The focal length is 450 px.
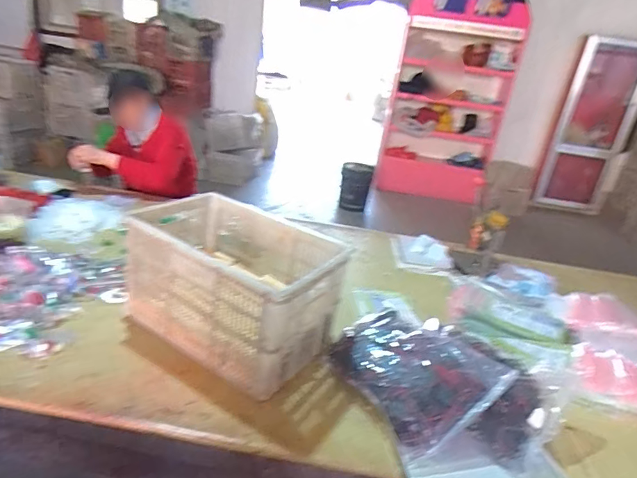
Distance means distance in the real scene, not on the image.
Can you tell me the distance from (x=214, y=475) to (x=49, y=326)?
2.591 feet

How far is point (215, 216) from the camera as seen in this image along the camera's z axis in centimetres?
120.0

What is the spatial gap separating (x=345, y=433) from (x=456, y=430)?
0.209m

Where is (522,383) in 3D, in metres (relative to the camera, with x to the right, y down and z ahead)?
(0.414, 0.293, 0.923)

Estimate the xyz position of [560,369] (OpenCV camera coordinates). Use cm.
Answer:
(55.2, 29.7, 103.9)

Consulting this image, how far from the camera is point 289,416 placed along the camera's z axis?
889 mm

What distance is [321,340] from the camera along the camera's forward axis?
1054mm

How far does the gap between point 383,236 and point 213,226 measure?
75.4cm

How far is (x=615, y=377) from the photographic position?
1.063 metres

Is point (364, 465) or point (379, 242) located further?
point (379, 242)

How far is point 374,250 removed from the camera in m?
1.653

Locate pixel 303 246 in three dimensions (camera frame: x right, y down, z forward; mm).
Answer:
(-37, 18, 1078)

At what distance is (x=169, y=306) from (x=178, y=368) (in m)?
0.138

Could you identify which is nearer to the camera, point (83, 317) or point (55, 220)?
point (83, 317)

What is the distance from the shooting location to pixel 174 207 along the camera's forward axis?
3.722 ft

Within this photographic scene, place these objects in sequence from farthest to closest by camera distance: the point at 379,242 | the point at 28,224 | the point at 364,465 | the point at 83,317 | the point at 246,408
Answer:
the point at 379,242
the point at 28,224
the point at 83,317
the point at 246,408
the point at 364,465

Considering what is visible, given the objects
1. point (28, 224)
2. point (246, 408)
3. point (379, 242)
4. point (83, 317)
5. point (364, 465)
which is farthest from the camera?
point (379, 242)

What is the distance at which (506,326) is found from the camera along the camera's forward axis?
4.197ft

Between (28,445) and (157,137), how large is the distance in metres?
1.200

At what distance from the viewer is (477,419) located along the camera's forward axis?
885mm

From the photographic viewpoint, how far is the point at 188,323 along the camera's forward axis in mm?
985

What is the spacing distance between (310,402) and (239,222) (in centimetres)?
52.1

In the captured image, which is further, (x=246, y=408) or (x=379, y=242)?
(x=379, y=242)
